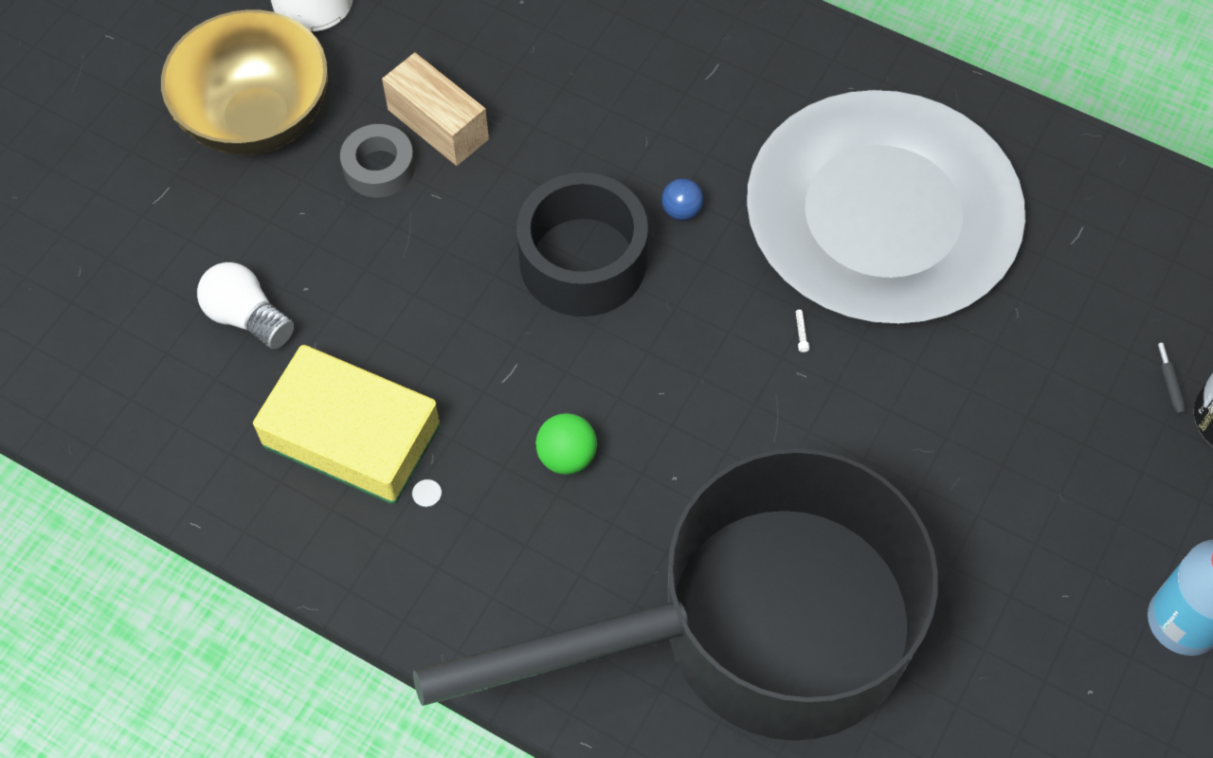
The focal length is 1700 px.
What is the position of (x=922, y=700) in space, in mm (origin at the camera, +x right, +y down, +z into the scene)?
(210, 214, 1131)

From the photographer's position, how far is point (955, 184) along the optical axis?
4.313 feet

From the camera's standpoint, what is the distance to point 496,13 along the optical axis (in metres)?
1.399

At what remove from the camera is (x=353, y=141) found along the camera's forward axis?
4.322ft

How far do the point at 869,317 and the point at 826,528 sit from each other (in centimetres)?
16.7

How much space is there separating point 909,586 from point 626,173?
39.9cm

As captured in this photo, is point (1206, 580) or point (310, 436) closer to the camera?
point (1206, 580)

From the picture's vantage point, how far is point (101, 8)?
1.403m

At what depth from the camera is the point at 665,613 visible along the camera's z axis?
1.059m

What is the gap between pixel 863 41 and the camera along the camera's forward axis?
4.542 feet

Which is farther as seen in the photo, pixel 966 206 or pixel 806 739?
pixel 966 206

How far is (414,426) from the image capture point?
3.875 feet

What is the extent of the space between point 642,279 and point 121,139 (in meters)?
0.430

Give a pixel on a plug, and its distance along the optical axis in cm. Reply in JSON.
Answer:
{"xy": [1171, 382], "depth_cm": 123.0}

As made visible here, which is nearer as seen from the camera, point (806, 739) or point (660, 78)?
point (806, 739)

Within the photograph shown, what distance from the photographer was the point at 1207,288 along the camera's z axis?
1.276 meters

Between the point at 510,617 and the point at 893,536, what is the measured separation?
264 mm

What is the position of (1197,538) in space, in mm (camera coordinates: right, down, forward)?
(411, 111, 1183)
